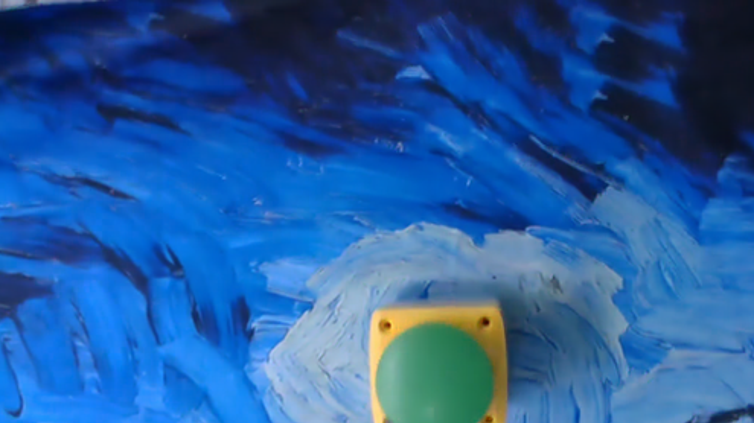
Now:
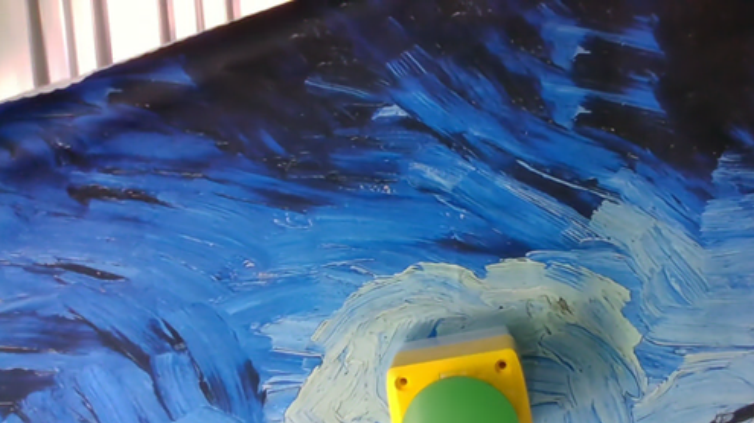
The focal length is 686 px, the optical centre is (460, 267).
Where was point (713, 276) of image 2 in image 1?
[706, 274]
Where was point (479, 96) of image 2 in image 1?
[500, 68]
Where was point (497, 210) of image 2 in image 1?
[503, 182]
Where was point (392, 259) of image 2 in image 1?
[395, 216]
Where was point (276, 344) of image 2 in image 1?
[271, 284]
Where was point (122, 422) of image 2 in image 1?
[111, 339]
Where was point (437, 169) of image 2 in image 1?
[451, 134]
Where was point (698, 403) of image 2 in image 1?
[676, 401]
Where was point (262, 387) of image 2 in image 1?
[252, 324]
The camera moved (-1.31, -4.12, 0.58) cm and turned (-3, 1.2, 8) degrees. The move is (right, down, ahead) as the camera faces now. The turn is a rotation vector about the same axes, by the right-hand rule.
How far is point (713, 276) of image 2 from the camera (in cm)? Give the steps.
Same point in image 1: (706, 274)
Lens distortion: small
Corrected for the turn = (706, 274) rotated by (3, -1.2, -8) degrees = (687, 205)
Shift in y = 205 - 276 = -71 px
Pixels from centre = 205 - 267 = -62 px
Depth = (focal length · move down - pixels from centre · move ahead) / shift = (686 · (-4.12) - (-62) · 0.58) / (-71) = (-2826.32 - (-35.96)) / (-71) = -2790.36 / (-71) = 39.3 cm
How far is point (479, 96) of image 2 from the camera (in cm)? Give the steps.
Same point in image 1: (500, 68)
Lens distortion: small
Corrected for the turn = (500, 68) rotated by (3, -1.2, -8) degrees = (455, 26)
Shift in y = 26 - 96 = -70 px
Pixels from centre = 26 - 267 = -241 px
Depth = (focal length · move down - pixels from centre · move ahead) / shift = (686 · (-4.12) - (-241) · 0.58) / (-70) = (-2826.32 - (-139.78)) / (-70) = -2686.54 / (-70) = 38.4 cm
